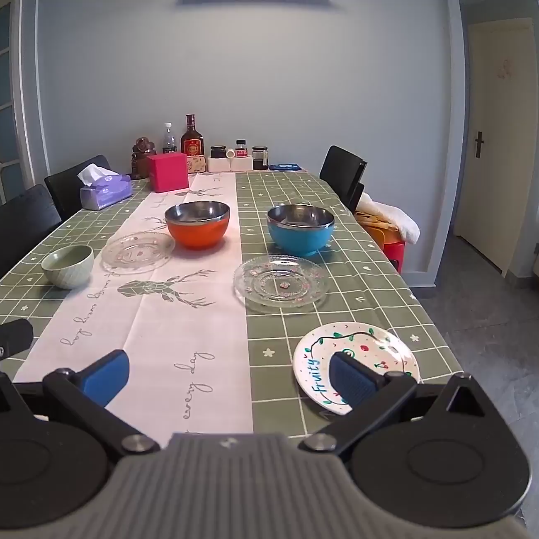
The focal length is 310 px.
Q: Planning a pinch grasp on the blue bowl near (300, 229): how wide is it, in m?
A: The blue bowl near (300, 229): about 0.116 m.
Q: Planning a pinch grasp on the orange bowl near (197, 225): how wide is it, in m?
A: The orange bowl near (197, 225): about 0.116 m.
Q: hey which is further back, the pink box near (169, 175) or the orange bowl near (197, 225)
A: Probably the pink box.
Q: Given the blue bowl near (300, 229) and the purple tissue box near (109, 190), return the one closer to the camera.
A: Going with the blue bowl.
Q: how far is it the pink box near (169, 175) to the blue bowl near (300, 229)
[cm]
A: About 64.5 cm, straight-line.
